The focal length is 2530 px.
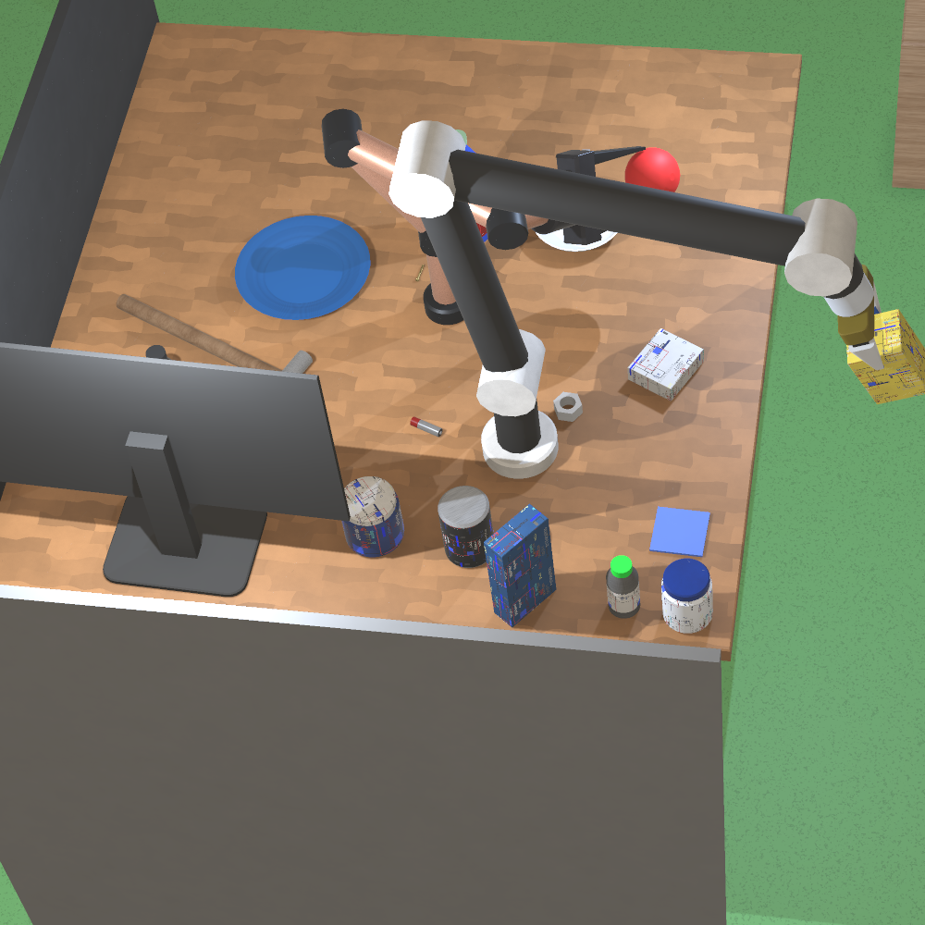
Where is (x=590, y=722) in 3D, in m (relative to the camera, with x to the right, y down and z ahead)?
(0.170, 0.345, 3.358)

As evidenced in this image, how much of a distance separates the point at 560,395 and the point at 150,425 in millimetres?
662

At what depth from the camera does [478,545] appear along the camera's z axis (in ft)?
11.938

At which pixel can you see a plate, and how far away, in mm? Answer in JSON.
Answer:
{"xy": [302, 267], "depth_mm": 4049}

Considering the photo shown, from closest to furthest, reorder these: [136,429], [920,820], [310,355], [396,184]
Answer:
[396,184] → [136,429] → [310,355] → [920,820]

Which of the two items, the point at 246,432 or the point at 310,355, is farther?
the point at 310,355

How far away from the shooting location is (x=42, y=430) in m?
3.579

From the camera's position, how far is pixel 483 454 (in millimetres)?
3793

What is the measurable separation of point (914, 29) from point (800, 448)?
82.9cm

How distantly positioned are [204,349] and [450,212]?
737 millimetres

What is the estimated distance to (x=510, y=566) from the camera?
3503 mm

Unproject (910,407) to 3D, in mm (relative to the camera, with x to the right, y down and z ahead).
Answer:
(848, -104, 4795)

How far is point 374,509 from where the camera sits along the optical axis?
3.645 meters

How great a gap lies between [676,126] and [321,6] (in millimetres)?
1639

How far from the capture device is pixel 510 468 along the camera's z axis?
12.293 feet

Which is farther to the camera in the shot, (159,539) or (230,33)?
(230,33)

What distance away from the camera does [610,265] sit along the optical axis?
3997 millimetres

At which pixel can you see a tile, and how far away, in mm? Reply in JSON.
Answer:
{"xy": [680, 532], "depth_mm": 3681}

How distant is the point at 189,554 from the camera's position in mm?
3721
